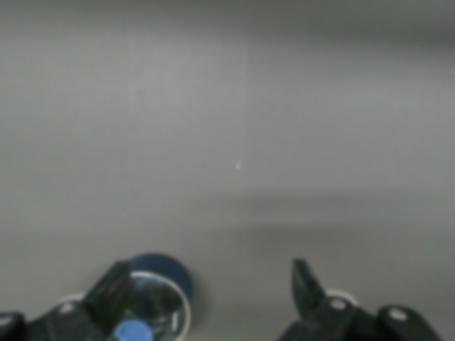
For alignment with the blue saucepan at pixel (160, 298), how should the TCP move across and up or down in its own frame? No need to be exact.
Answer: Left by 11 cm, down by 18 cm.
